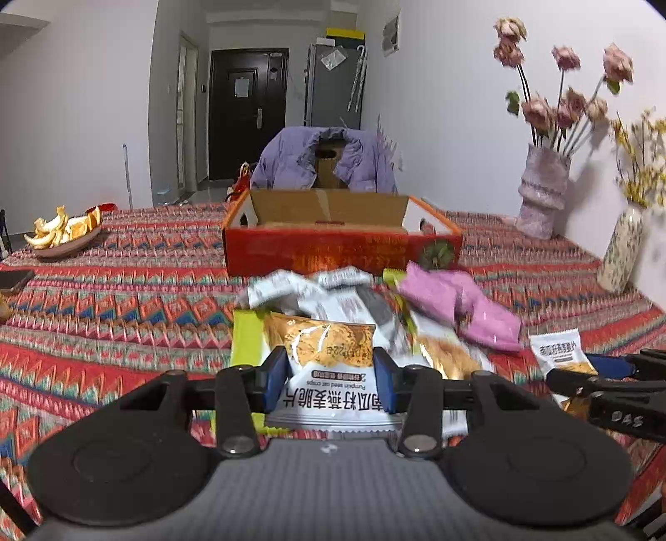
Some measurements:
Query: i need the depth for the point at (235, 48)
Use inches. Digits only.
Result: 140
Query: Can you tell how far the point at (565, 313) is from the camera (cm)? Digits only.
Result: 37
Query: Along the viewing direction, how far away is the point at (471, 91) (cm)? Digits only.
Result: 108
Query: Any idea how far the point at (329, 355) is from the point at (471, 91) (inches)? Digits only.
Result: 55
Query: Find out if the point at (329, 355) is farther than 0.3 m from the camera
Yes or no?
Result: No
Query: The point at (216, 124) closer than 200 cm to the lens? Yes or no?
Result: No
